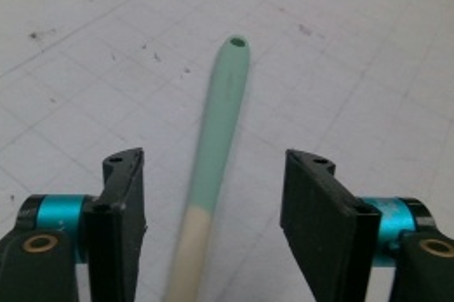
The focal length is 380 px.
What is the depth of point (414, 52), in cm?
21.9
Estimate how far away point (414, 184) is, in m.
0.16
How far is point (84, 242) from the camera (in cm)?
7.6
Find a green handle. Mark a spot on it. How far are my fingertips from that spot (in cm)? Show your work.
Where the fingertips would meet: at (209, 186), depth ~ 11.4 cm
Green handle: at (232, 59), depth ~ 18.4 cm
Ahead = object depth - fingertip depth = 18.4 - 11.4 = 7.0 cm
Right of the fingertips ~ 1.7 cm
Down from the fingertips ~ -5.7 cm
Straight-line distance = sqrt(ahead**2 + right**2 + down**2) = sqrt(7.0**2 + 1.7**2 + (-5.7)**2) = 9.2 cm
